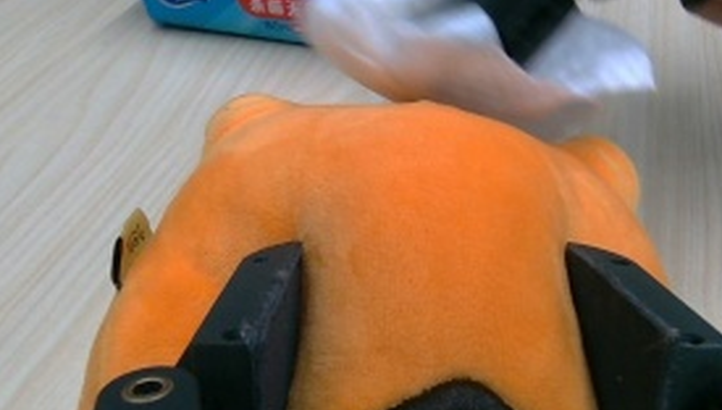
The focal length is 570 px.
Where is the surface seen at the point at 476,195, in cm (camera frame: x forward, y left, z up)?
(9.3, -1.9, 0.1)

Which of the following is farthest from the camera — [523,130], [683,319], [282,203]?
[523,130]

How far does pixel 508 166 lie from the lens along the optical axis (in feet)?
0.320

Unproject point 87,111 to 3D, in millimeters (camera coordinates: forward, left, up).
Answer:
(281, 130, 44)

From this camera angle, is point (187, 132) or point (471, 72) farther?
point (187, 132)

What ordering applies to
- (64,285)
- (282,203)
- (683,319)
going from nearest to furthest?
(683,319) < (282,203) < (64,285)

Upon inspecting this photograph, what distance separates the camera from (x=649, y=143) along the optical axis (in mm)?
242

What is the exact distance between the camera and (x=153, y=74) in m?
0.300

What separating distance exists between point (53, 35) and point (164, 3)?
0.073 m

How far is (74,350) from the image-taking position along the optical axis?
0.188 m

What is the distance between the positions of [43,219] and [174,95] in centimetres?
8.7

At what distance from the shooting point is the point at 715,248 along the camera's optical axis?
20.1cm

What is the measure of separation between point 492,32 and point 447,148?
3.7 cm

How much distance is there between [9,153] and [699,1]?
27.2 centimetres

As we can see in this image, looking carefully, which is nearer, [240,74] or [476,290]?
[476,290]

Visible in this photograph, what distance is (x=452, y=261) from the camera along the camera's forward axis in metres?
0.087

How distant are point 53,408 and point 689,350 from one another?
17.8 centimetres

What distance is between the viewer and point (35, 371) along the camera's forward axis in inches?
7.22

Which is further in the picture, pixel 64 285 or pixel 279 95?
pixel 279 95

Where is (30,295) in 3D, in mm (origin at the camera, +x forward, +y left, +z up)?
(206, 118, -33)

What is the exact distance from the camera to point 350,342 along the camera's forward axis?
0.085 m

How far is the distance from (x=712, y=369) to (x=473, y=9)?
8.5 centimetres

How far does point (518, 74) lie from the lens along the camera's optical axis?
0.122 metres
